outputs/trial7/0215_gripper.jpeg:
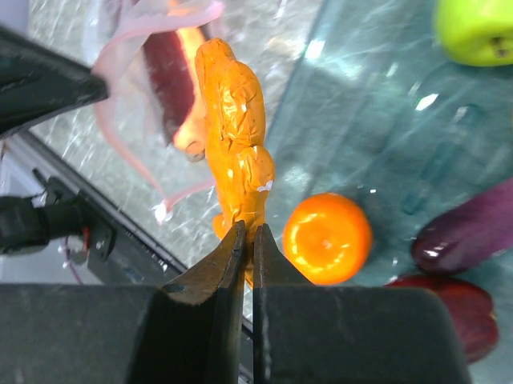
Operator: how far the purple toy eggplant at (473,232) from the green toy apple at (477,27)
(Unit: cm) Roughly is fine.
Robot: around 14 cm
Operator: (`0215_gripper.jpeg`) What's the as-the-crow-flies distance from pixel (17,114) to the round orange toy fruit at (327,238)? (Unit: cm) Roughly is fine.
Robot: around 24 cm
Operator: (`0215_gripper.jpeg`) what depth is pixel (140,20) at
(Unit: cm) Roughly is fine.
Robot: around 19 cm
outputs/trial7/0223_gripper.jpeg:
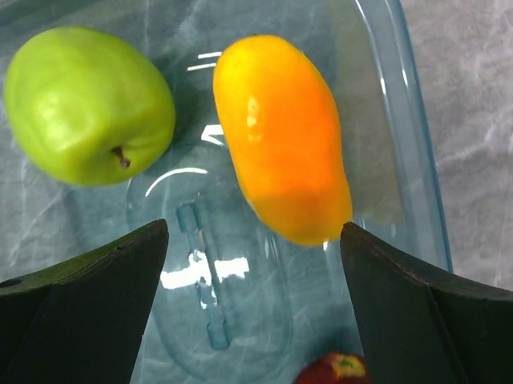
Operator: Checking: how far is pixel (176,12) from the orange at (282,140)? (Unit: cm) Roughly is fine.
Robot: around 12 cm
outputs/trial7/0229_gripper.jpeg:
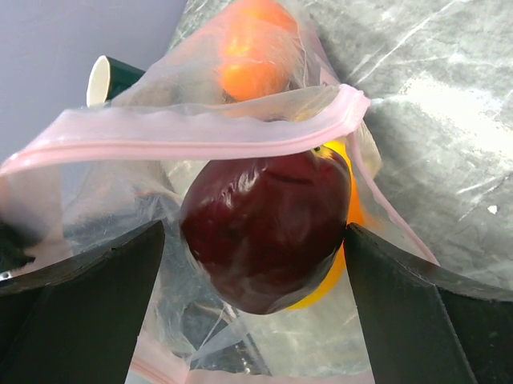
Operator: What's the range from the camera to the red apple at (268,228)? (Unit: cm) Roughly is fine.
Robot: around 12 cm
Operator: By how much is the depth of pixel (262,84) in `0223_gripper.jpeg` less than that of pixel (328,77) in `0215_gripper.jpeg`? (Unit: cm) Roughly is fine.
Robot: 17 cm
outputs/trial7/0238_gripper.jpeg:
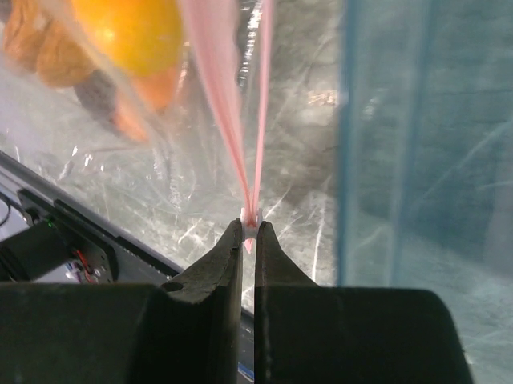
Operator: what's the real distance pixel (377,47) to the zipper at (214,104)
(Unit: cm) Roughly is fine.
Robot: around 9 cm
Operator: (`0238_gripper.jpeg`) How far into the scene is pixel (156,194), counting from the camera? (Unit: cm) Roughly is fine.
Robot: around 26 cm
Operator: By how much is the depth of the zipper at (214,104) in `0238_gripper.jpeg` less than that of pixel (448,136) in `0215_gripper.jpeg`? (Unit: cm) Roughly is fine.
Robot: 9 cm
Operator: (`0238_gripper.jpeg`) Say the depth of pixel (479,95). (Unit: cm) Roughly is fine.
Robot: around 12 cm
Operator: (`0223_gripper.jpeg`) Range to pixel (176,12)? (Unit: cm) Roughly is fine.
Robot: around 20 cm
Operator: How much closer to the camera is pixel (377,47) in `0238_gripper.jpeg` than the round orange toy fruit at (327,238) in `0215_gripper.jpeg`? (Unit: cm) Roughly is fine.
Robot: 15 cm
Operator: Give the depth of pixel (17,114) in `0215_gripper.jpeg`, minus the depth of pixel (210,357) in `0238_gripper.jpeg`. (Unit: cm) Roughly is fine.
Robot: 11 cm
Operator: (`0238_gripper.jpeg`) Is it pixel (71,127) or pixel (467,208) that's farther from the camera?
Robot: pixel (71,127)
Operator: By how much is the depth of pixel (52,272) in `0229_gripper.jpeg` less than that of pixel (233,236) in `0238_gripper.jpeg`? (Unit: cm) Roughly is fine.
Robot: 3 cm
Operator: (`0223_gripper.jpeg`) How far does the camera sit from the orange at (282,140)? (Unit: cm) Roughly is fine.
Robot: around 15 cm
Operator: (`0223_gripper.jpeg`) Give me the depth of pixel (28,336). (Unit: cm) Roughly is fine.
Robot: around 6 cm
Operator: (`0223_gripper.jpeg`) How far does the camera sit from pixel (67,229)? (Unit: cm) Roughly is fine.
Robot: around 23 cm
